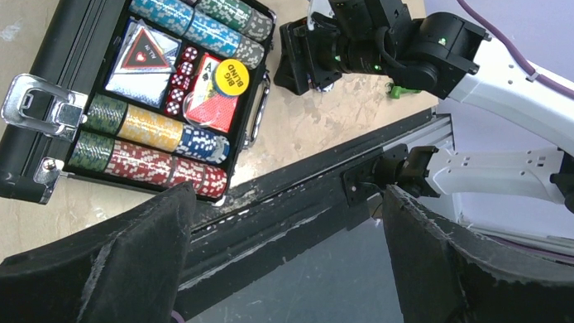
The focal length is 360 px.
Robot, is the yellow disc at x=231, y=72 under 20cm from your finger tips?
No.
